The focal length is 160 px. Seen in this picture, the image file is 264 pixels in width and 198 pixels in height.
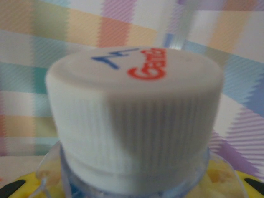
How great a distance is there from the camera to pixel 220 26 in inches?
16.11

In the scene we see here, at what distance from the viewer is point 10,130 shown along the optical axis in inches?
21.50

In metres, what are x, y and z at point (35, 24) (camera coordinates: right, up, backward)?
(-0.253, 0.197, -0.428)

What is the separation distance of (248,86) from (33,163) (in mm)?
684

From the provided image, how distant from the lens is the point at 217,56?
410mm

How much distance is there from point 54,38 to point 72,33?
0.052m

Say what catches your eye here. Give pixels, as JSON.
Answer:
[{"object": "clear bottle", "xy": [136, 185]}]

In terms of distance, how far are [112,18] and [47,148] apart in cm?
52.1

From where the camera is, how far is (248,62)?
0.337m

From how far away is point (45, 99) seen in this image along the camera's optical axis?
0.530 meters

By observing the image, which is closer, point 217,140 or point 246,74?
point 246,74

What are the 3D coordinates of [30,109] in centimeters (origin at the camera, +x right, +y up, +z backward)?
(-33.5, -3.5, -53.1)

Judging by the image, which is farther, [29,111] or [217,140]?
[29,111]

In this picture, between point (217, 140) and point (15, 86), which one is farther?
point (15, 86)

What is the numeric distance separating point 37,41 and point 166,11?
1.279ft

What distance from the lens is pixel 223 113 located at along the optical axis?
14.95 inches

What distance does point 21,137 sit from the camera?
568mm

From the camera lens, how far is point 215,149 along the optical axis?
39.3cm
